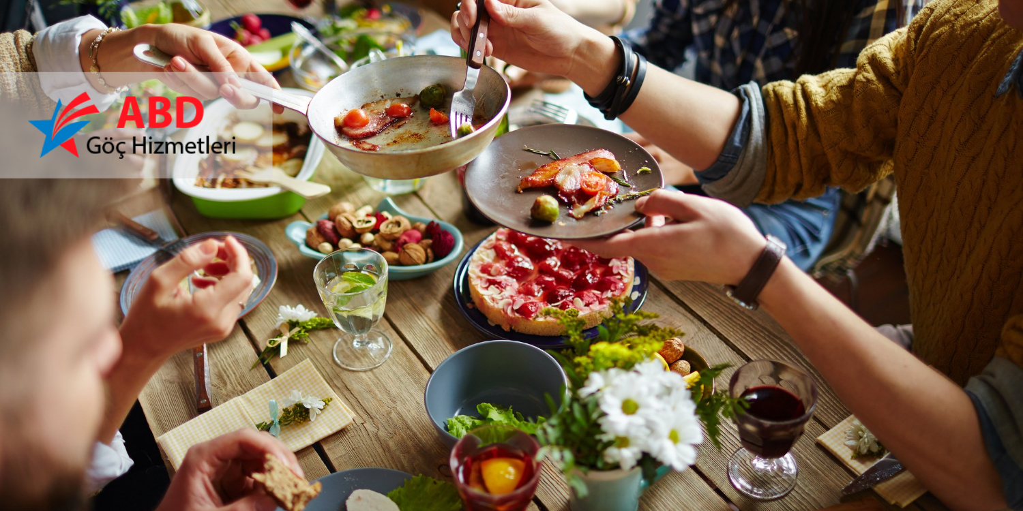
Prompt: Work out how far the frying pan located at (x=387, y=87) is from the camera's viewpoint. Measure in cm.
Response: about 94.3 cm

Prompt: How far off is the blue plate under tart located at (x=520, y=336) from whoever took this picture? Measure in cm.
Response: about 93.1 cm

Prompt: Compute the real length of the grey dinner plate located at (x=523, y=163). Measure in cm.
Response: about 23.6 cm

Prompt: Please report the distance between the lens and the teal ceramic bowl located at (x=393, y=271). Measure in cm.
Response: about 102.3 cm

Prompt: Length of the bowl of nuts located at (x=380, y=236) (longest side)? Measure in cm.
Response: about 25.2 cm

